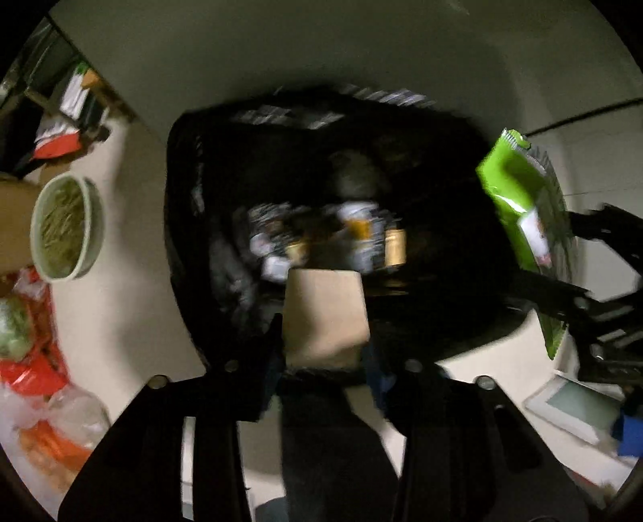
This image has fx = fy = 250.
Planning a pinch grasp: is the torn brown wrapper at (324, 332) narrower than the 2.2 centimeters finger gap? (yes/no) No
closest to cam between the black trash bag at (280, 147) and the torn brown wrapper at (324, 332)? torn brown wrapper
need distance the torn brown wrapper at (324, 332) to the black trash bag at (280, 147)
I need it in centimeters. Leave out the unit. 16.7
